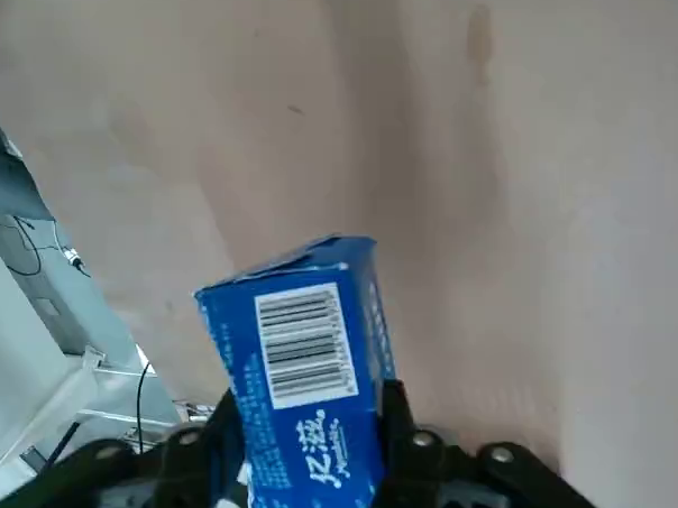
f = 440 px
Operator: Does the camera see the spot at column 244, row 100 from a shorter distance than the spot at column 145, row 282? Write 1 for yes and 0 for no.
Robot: 1
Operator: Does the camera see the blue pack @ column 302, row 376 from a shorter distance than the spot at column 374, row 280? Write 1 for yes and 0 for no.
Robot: 1
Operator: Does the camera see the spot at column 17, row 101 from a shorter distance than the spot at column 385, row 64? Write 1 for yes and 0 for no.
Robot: 0
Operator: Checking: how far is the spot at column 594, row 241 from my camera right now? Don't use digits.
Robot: eighteen inches
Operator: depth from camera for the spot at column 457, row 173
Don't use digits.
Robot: eighteen inches
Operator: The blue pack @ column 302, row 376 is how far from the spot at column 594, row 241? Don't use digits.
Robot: seventeen inches
